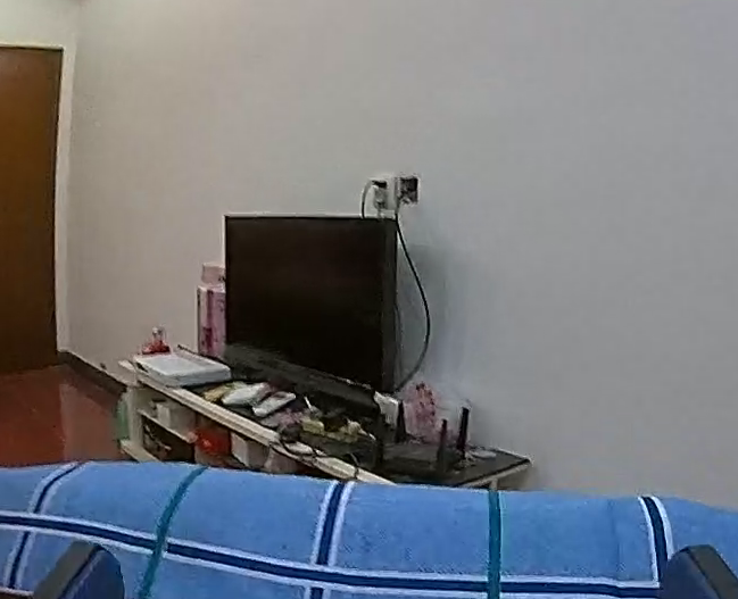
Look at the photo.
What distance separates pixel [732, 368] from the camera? roughly 1.211 metres
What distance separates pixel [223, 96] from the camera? roughly 2.615 metres
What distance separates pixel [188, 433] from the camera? roughly 2.161 metres
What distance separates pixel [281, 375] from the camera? roughly 2.065 metres
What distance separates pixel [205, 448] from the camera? roughly 2.090 metres
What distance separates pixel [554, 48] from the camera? roughly 1.496 metres
